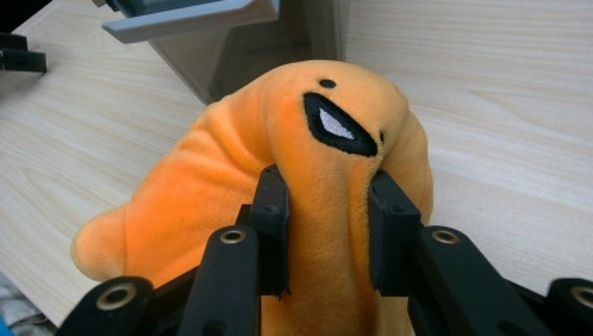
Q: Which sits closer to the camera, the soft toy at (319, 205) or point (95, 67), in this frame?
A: the soft toy at (319, 205)
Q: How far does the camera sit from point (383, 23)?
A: roughly 27 cm
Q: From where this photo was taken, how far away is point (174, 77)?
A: roughly 31 cm
